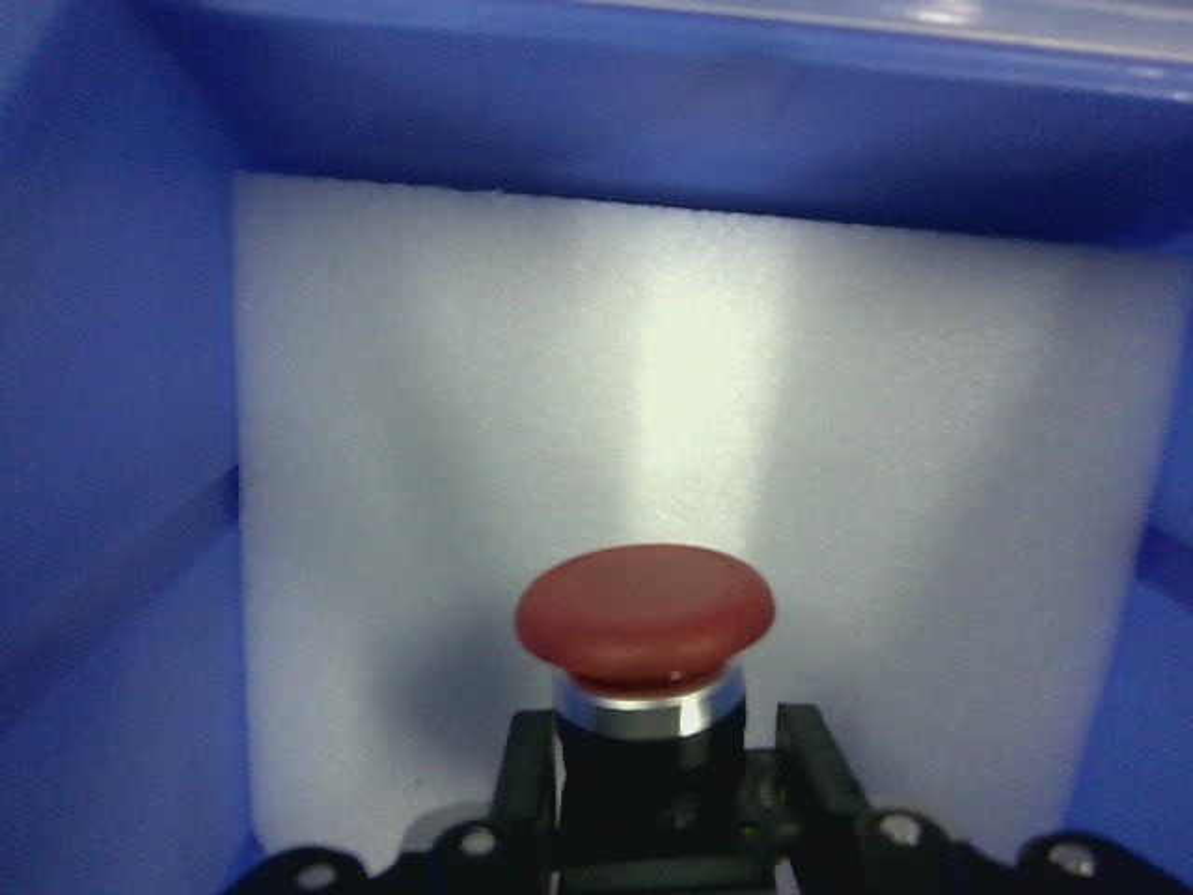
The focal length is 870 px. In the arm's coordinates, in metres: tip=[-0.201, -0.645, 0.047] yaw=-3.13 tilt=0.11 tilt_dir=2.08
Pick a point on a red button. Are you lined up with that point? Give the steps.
Red button: at (645, 614)
Spot straight below the gripper: (653, 710)
Error right in the image ≈ -0.005 m
Error up in the image ≈ 0.039 m
Image right, in the arm's axes = (cos(yaw), sin(yaw)) = (cos(-3.13), sin(-3.13)) = (-1.000, -0.012)
Image up, in the arm's axes = (-sin(yaw), cos(yaw)) = (0.012, -1.000)
Move = error right × image right + error up × image up = -0.005 × (-1.000, -0.012) + 0.039 × (0.012, -1.000) = (0.005, -0.039) m
Goal = tip + move = (-0.201, -0.645) + (0.005, -0.039) = (-0.196, -0.684) m
Distance to move = √(0.005² + (-0.039)²) = 0.039 m
Lined up (within 0.02 m)? 0.039 ≥ 0.02, so no
